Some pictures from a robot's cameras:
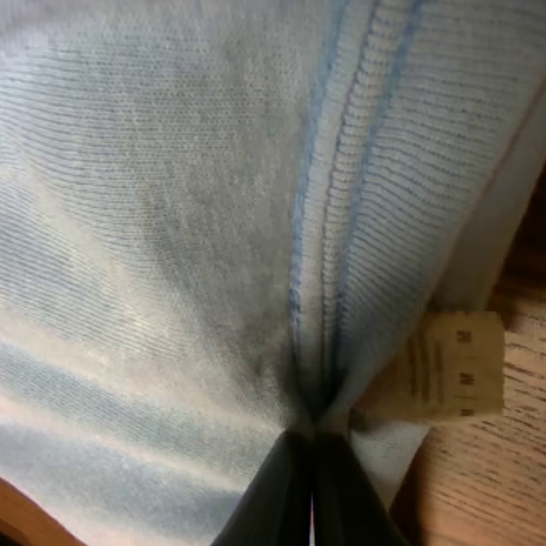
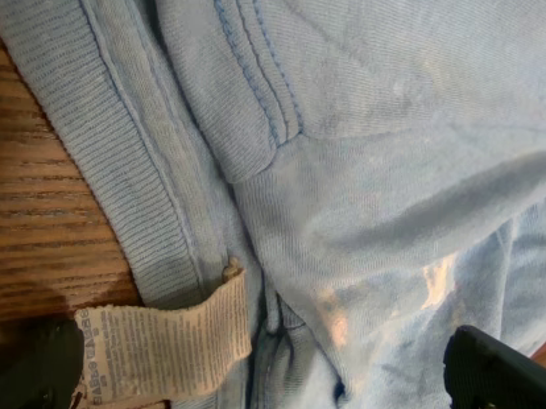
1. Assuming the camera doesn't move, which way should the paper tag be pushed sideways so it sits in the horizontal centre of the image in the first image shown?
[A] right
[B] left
B
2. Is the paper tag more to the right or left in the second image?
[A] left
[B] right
A
